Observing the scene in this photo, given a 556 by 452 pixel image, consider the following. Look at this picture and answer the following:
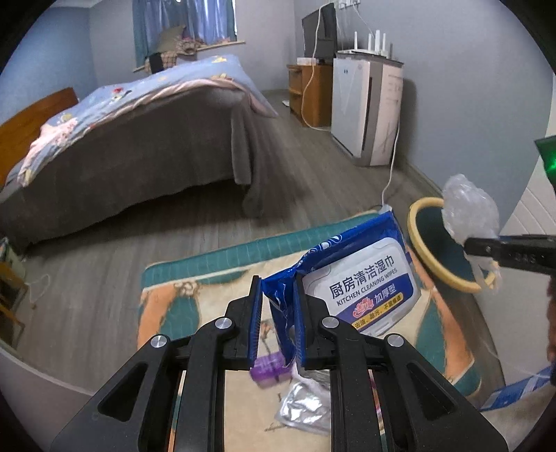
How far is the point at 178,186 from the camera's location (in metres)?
0.716

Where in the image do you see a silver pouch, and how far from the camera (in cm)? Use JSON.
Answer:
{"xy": [306, 407], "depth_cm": 19.5}

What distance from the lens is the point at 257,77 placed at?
99.21 inches

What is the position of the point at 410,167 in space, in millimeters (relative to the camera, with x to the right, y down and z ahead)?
(707, -335, 953)

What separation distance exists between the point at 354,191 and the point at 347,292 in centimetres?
85.4

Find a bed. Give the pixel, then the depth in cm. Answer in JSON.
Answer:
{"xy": [139, 139], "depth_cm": 58.4}

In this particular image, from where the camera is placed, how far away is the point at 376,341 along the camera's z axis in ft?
0.223

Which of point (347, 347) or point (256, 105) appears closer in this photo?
point (347, 347)

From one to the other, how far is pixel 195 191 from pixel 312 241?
0.758m

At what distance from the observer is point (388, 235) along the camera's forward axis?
160mm

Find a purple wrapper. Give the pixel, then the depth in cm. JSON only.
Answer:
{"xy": [269, 369], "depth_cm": 22.8}

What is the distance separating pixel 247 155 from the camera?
67.0 centimetres

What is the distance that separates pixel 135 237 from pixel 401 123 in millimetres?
1435

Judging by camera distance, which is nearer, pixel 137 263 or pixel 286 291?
pixel 286 291

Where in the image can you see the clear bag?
(469, 209)

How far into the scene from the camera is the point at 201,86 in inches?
21.13

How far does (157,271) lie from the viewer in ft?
1.176

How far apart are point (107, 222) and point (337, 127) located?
1.411 meters

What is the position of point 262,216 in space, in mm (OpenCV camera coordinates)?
(-62, -49, 816)

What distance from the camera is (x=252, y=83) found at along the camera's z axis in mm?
626

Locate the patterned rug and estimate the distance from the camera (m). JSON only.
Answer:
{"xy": [195, 313], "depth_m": 0.311}

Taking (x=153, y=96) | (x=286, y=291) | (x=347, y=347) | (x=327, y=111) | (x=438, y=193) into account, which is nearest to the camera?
(x=347, y=347)

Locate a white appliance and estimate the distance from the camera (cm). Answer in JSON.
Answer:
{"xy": [365, 108], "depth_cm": 83.7}
